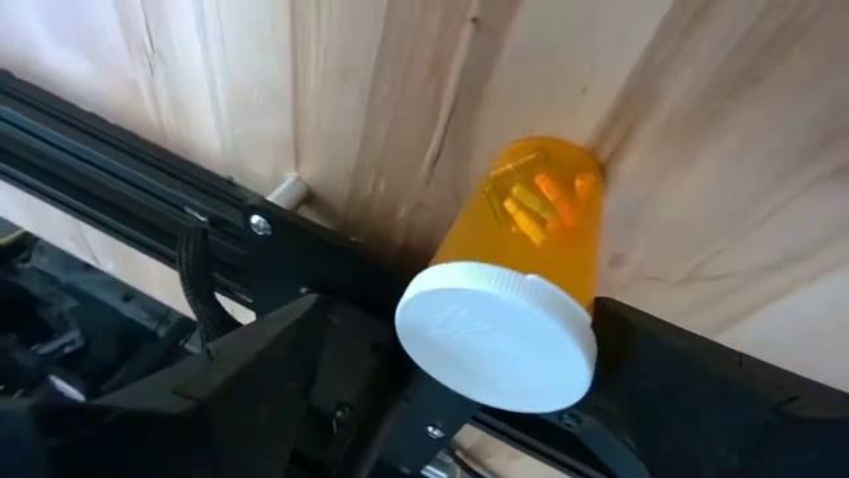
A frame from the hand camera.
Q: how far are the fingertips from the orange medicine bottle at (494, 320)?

Looks like 19 millimeters.

